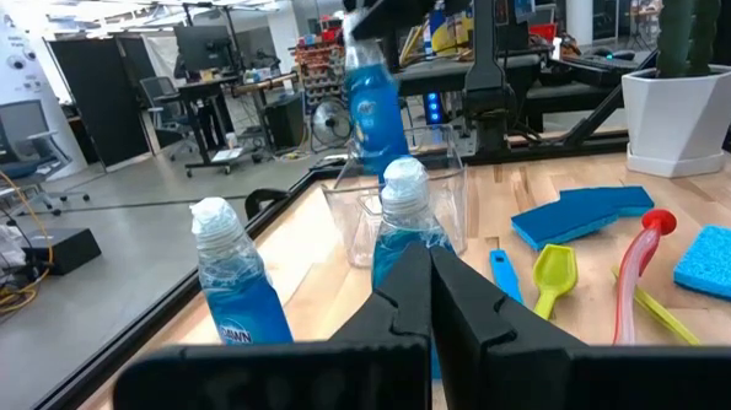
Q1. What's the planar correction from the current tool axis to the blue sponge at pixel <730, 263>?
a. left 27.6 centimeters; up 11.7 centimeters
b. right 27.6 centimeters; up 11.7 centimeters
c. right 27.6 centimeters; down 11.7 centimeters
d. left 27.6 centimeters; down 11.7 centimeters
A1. c

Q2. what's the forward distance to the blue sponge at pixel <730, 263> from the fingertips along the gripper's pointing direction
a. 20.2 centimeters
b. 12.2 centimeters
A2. a

